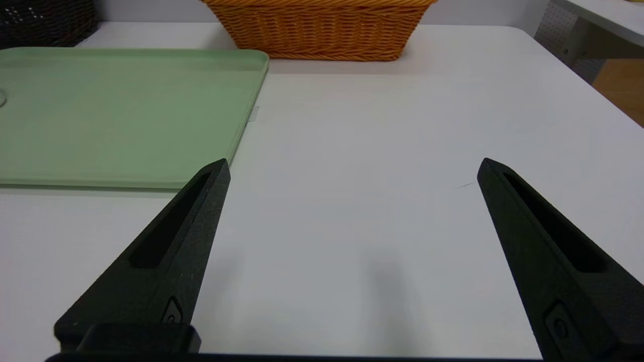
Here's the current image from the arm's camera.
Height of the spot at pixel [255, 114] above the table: 0.0 centimetres.
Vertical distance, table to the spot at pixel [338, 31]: 4.3 centimetres.
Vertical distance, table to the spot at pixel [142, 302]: 12.4 centimetres.
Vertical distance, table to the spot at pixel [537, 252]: 11.5 centimetres.
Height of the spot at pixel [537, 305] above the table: 10.5 centimetres.
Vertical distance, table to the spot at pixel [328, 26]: 4.9 centimetres.
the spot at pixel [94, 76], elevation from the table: 0.0 centimetres.
